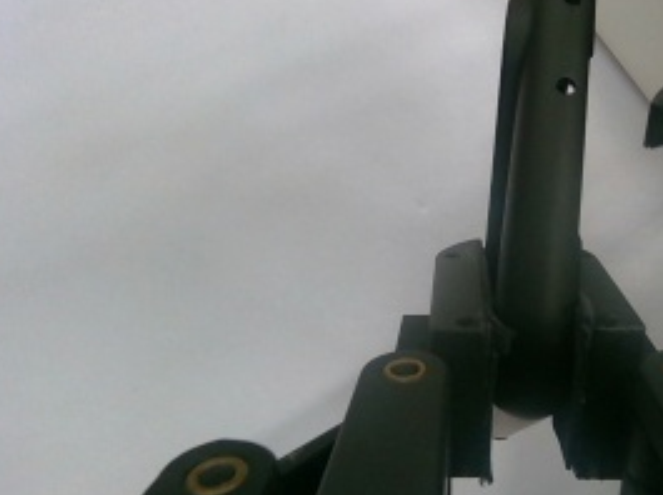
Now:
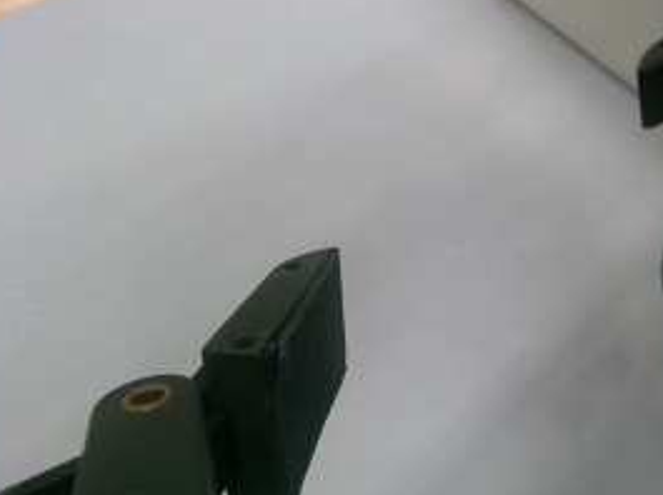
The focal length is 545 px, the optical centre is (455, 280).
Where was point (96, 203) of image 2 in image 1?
[59, 96]
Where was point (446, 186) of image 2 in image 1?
[420, 141]
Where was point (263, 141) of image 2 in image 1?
[243, 59]
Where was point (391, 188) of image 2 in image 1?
[365, 134]
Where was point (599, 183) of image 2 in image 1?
hidden
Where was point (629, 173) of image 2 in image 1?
[602, 161]
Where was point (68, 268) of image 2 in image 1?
[24, 161]
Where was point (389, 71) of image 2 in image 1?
[385, 5]
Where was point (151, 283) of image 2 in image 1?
[108, 191]
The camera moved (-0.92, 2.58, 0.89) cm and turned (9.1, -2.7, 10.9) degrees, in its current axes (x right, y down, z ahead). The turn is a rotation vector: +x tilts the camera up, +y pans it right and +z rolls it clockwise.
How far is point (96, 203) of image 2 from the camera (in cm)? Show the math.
Same point in image 1: (59, 96)
Lens distortion: small
Without the rotation = (59, 96) rotated by (-9.1, 2.7, -10.9) degrees = (90, 262)
Parallax in y = 262 - 203 = 59 px
Pixels from centre = 262 - 280 = -18 px
Depth = (focal length × move down - pixels from centre × move ahead) / parallax = (545 × 2.58 - (-18) × 0.89) / 59 = (1406.1 - (-16.02)) / 59 = 1422.12 / 59 = 24.1 cm
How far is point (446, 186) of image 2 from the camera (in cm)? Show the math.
Same point in image 1: (420, 141)
Lens distortion: small
Without the rotation = (420, 141) rotated by (-9.1, 2.7, -10.9) degrees = (429, 236)
Parallax in y = 236 - 186 = 50 px
Pixels from centre = 236 - 280 = -44 px
Depth = (focal length × move down - pixels from centre × move ahead) / parallax = (545 × 2.58 - (-44) × 0.89) / 50 = (1406.1 - (-39.16)) / 50 = 1445.26 / 50 = 28.9 cm
